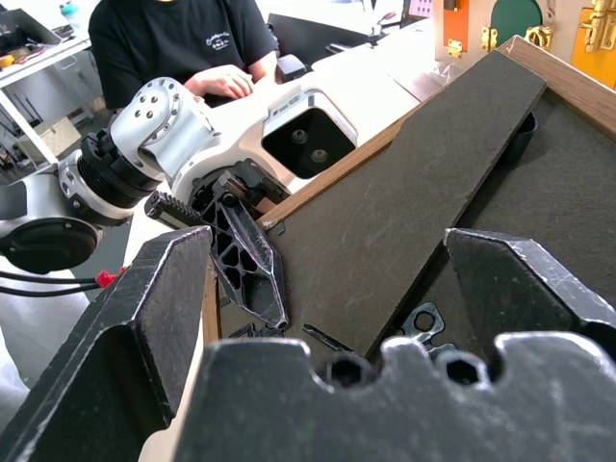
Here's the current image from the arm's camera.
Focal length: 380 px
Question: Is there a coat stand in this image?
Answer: No

